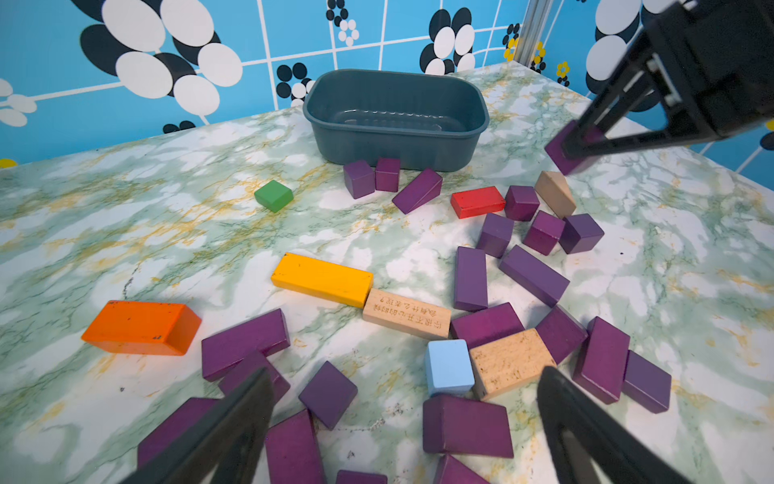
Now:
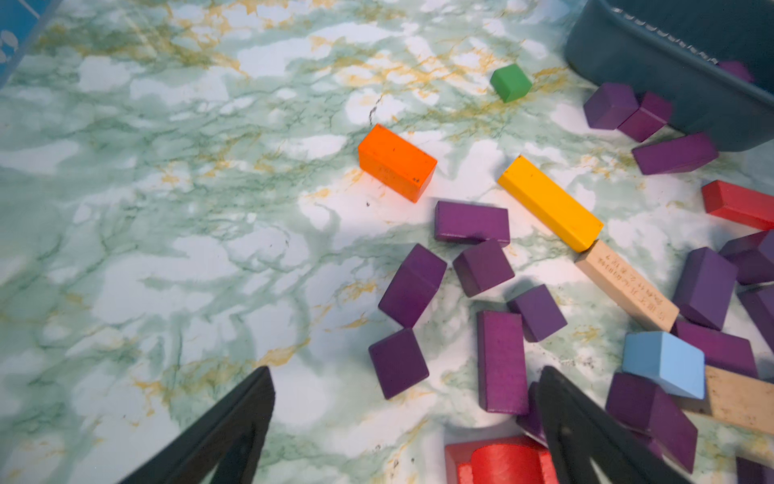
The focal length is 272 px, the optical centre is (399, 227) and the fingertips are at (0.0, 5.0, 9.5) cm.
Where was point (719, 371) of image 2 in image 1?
[483, 347]
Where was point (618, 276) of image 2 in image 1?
[394, 312]
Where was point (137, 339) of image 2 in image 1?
out of view
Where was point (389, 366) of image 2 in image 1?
out of view
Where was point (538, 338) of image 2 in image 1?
[331, 423]
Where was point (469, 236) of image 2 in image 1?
[241, 358]
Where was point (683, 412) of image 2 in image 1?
[484, 401]
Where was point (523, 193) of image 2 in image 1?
[295, 285]
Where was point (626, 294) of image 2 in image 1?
[405, 323]
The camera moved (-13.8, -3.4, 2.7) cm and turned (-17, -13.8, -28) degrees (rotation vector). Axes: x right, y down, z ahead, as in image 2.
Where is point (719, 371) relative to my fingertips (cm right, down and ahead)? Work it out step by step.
In image 1: (483, 347)
Lens distortion: small
With the camera's turn undone = (483, 347) rotated by (17, 13.8, 28) degrees = (498, 307)
Disparity in x = 498 - 719 = -221 px
Pixels from centre = 498 - 399 = 99 px
Depth = (focal length · move right - pixels from centre · move ahead) / disparity = (272 · (-13.8) - 99 · 2.7) / (-221) = (-3753.6 - 267.3) / (-221) = -4020.9 / (-221) = 18.2 cm
Right of the camera ≈ 21.5 cm
Down from the camera ≈ 9.2 cm
Offset = (right, down, depth) - fingertips = (21.5, 9.2, 18.2) - (0.0, 5.0, 9.5) = (21.5, 4.2, 8.7) cm
Between the fingers? no
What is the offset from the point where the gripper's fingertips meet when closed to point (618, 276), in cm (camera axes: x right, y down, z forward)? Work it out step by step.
In image 1: (394, 312)
Lens distortion: small
With the camera's turn undone = (394, 312) rotated by (17, 13.8, 28) degrees = (438, 236)
Disparity in x = 438 - 618 = -180 px
Pixels from centre = 438 - 399 = 39 px
Depth = (focal length · move right - pixels from centre · move ahead) / disparity = (272 · (-13.8) - 39 · 2.7) / (-180) = (-3753.6 - 105.3) / (-180) = -3858.9 / (-180) = 21.4 cm
Right of the camera ≈ 17.2 cm
Down from the camera ≈ 3.7 cm
Offset = (right, down, depth) - fingertips = (17.2, 3.7, 21.4) - (0.0, 5.0, 9.5) = (17.2, -1.3, 11.9) cm
Between the fingers? no
